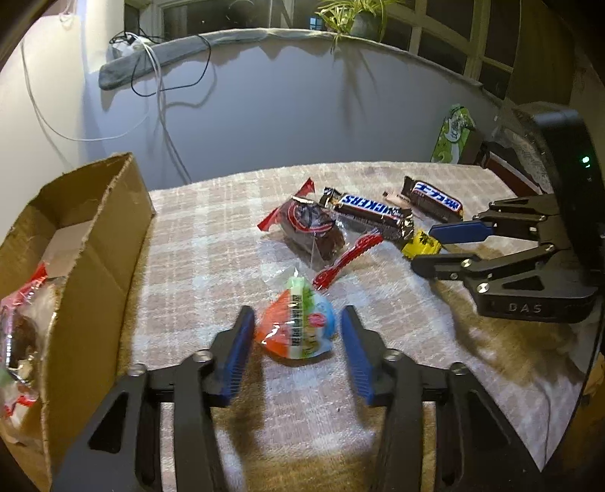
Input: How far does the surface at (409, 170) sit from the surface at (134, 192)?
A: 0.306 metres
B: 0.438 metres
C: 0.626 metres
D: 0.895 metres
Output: A
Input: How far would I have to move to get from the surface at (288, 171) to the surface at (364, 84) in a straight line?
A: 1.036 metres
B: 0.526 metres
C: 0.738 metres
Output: B
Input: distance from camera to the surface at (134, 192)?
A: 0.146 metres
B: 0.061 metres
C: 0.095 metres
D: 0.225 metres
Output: A
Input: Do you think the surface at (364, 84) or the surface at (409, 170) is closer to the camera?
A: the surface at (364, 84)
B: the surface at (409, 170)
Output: B
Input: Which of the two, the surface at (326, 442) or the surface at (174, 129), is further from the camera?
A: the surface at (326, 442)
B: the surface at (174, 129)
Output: B
